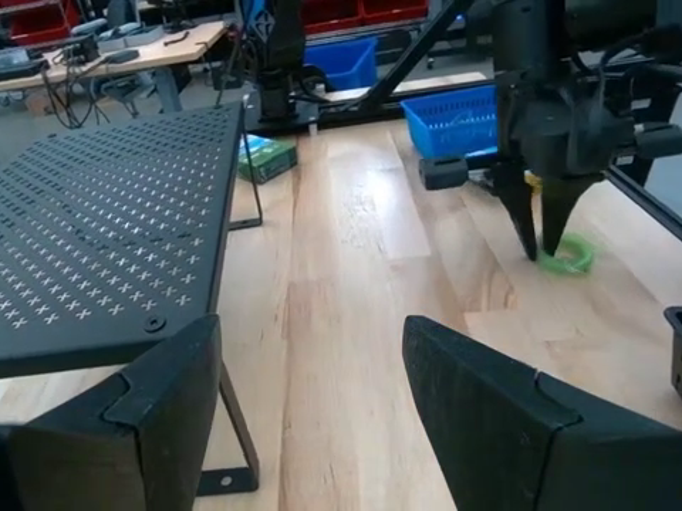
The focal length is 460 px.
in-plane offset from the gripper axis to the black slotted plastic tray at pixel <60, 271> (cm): 12.6 left, 3.5 down
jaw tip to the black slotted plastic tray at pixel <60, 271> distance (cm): 18.6
